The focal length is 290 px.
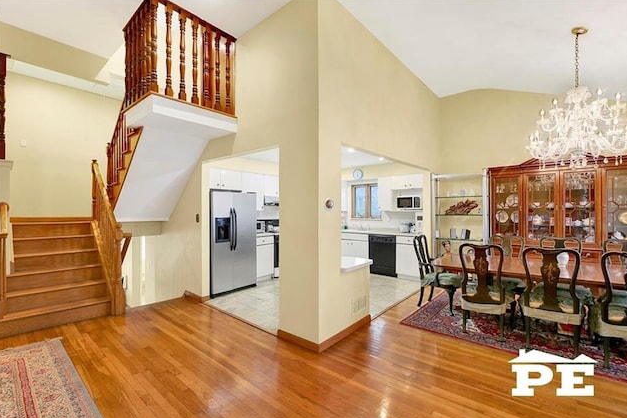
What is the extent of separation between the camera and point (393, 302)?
447 centimetres

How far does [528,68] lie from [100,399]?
6102 mm

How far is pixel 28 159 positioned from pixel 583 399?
8.09 m

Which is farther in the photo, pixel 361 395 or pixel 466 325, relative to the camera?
pixel 466 325

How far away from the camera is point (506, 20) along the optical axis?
307cm

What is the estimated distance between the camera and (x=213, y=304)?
4427 millimetres

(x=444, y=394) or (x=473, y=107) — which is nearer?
(x=444, y=394)

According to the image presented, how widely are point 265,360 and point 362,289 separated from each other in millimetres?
1422

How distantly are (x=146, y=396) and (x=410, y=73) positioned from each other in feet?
17.4

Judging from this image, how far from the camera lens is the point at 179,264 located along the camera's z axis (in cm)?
504

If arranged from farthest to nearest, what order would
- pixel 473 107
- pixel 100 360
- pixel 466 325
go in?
pixel 473 107, pixel 466 325, pixel 100 360

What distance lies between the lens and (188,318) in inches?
152

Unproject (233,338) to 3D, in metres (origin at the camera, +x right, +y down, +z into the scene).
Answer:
(-0.90, 1.46, 3.27)

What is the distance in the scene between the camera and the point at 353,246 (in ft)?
22.4

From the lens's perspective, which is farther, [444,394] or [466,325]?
[466,325]

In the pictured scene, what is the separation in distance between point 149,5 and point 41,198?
4370 millimetres

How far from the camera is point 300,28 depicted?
3118mm

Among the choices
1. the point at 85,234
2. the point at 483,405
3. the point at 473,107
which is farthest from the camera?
the point at 473,107

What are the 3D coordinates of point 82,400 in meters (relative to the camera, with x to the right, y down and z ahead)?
(-1.73, 1.44, 2.17)

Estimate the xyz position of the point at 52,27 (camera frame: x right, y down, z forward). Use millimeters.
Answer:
(-3481, -2421, 3886)

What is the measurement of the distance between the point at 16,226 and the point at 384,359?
5385 mm

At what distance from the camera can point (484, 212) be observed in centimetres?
524

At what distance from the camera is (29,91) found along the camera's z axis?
5.25 meters
